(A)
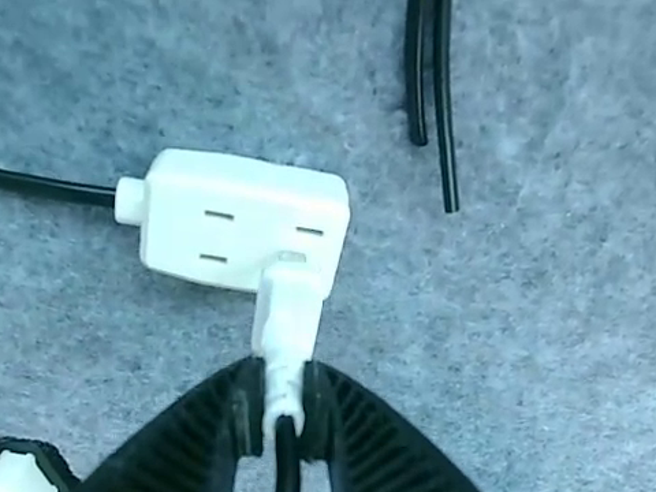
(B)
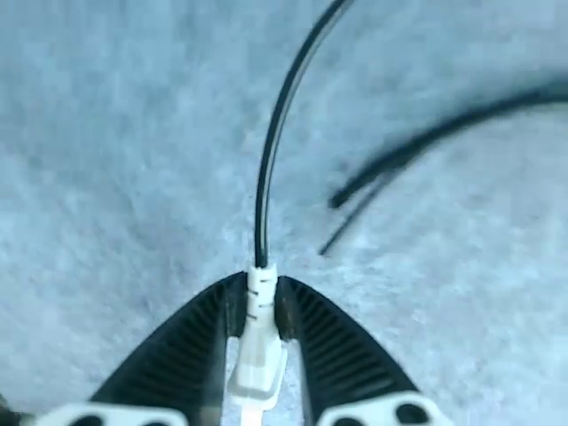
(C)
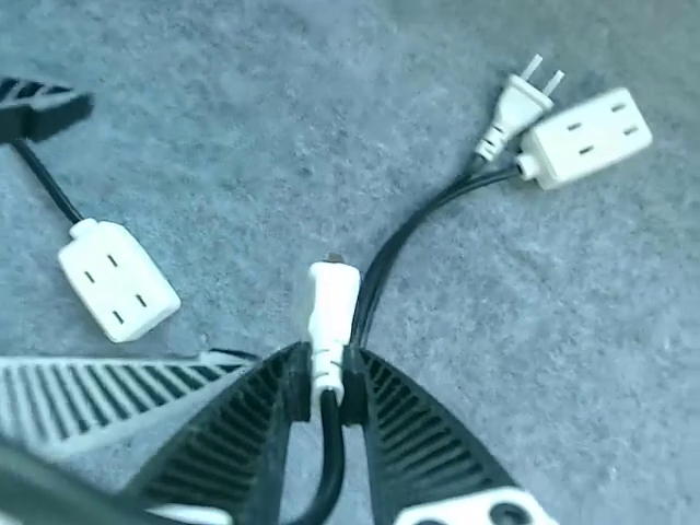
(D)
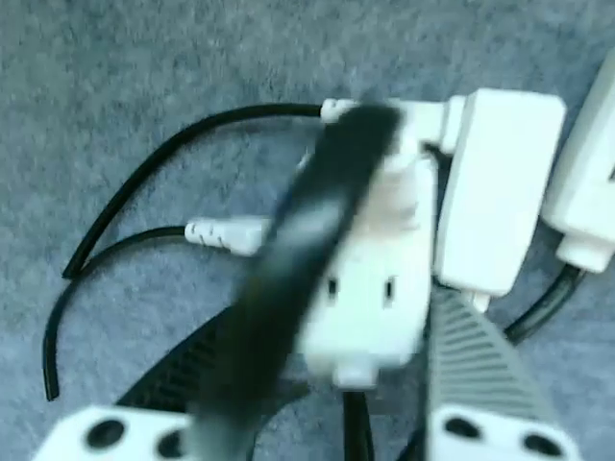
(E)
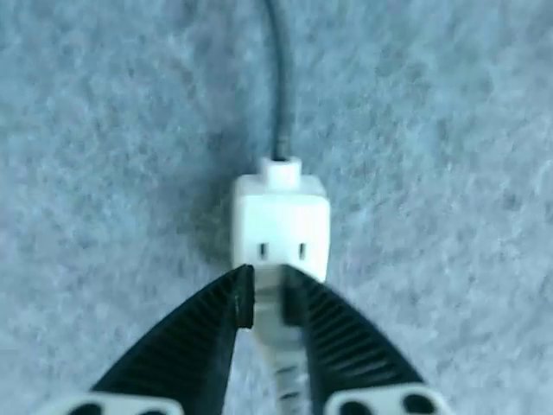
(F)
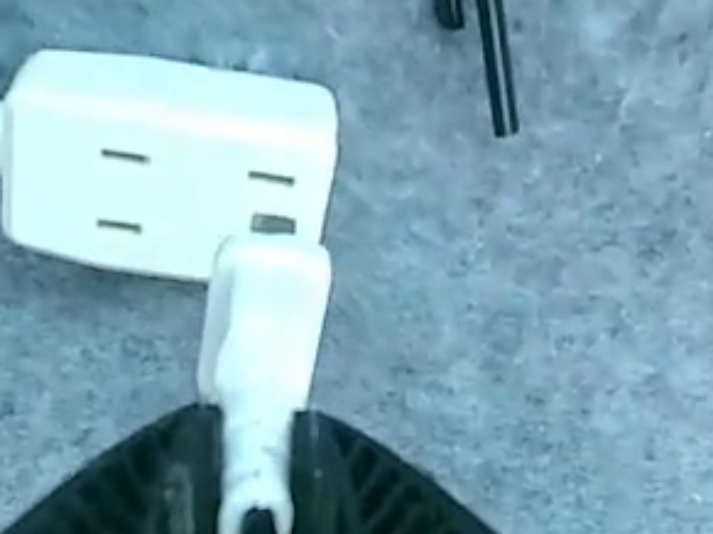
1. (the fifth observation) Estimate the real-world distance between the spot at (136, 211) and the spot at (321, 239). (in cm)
6.5cm
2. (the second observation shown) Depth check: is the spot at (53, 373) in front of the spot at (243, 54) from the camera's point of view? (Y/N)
N
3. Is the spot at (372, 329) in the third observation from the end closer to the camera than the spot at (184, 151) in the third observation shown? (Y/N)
Y
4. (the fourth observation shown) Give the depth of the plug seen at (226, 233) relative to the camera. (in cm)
12.4cm
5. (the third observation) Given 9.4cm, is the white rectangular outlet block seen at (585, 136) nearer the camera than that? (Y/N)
N
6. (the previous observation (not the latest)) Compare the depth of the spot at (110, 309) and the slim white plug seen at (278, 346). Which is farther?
The spot at (110, 309)
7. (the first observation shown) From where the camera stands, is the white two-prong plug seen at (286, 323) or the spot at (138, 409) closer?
The white two-prong plug seen at (286, 323)
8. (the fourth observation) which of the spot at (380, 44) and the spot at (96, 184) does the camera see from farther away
The spot at (96, 184)
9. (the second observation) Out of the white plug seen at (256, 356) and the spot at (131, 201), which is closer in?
The white plug seen at (256, 356)
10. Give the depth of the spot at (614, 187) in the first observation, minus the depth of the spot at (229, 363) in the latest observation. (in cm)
3.0cm
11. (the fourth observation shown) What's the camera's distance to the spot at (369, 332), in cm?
11.0cm
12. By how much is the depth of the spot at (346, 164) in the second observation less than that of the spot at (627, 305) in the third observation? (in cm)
9.1cm
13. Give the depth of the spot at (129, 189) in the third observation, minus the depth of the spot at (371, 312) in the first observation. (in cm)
5.1cm
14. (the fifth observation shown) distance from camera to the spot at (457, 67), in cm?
12.5cm
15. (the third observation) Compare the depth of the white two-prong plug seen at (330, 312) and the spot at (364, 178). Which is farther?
The spot at (364, 178)
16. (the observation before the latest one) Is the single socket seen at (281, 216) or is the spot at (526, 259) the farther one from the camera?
The spot at (526, 259)
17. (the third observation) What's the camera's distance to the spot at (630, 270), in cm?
23.8cm
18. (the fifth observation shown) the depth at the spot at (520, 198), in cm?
14.3cm
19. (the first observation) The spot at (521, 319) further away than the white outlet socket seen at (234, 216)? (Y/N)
Y
